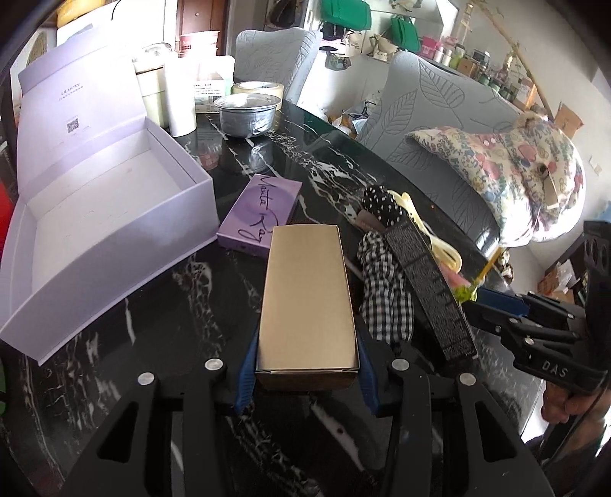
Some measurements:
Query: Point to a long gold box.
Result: (307, 290)
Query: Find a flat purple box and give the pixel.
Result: (259, 214)
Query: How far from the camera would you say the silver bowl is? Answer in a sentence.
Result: It's 258 mm away.
